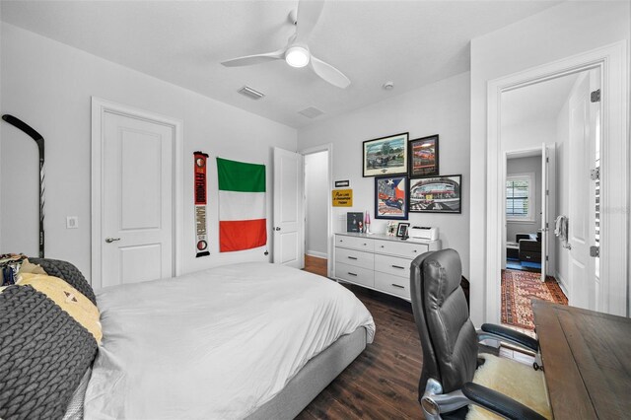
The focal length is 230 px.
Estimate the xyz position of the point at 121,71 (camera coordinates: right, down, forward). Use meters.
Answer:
(-2.12, -1.51, 2.55)

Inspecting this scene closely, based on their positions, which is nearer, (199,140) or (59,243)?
(59,243)

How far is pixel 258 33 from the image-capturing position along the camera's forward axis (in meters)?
2.05

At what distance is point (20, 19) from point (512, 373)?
13.6 feet

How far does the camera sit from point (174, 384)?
0.93 meters

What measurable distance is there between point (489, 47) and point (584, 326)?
2.28 meters

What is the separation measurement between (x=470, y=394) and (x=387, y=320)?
1.95 m

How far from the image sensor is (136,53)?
2.35 metres

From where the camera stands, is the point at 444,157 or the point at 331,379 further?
the point at 444,157

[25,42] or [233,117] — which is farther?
[233,117]

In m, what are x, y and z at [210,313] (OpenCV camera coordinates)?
(-0.63, 0.61, 1.39)

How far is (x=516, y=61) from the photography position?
6.54 ft

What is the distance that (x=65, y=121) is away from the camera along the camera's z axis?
7.32ft

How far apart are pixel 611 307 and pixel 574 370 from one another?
143 cm

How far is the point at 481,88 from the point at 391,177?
145cm

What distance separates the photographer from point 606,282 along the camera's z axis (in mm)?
1621

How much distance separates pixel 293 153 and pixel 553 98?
3805 mm

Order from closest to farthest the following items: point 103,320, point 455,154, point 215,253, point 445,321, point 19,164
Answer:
point 445,321 < point 103,320 < point 19,164 < point 455,154 < point 215,253

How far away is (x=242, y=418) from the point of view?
41.8 inches

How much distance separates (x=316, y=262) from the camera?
5.21 metres

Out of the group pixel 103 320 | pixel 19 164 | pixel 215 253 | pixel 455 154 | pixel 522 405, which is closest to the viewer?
pixel 522 405

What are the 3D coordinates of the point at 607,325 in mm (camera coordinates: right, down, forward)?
(1298, 514, 1037)

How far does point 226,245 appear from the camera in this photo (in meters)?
3.43
